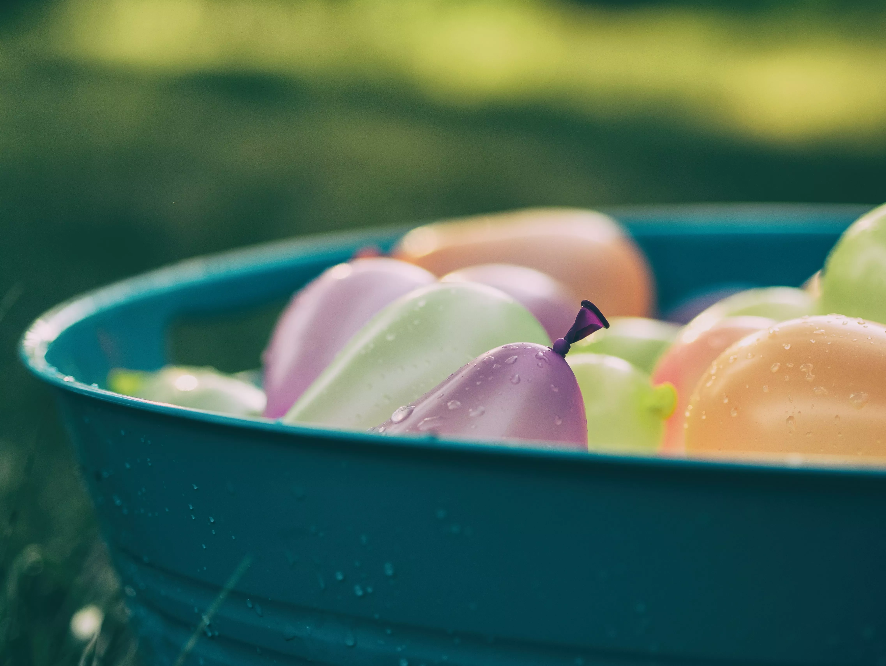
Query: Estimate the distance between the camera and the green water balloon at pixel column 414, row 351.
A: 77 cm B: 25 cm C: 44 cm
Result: C
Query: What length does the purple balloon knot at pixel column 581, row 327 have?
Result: 2 cm
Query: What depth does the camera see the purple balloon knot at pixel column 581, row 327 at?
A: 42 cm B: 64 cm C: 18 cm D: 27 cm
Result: A
